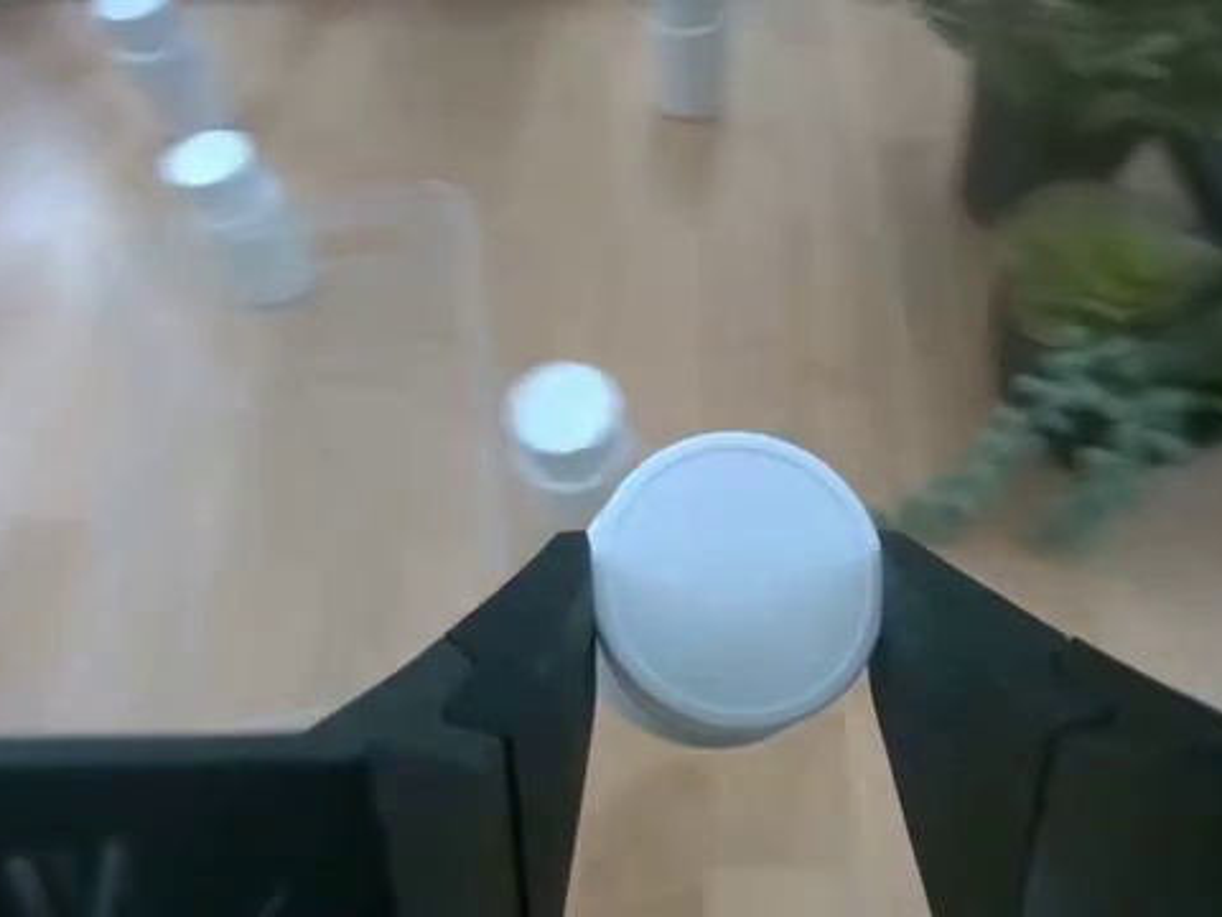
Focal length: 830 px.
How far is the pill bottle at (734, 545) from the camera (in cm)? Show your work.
Real span ≈ 3.6 cm
Edges: (724, 434), (752, 741)
Apparent span = √((752 - 724)² + (741 - 434)²) = 308 px
Depth = focal length × real span / apparent span = 830 × 3.6 / 308 = 9.7 cm
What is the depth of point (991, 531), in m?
0.311
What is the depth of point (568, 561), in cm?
9.6
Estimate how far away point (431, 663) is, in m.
0.072
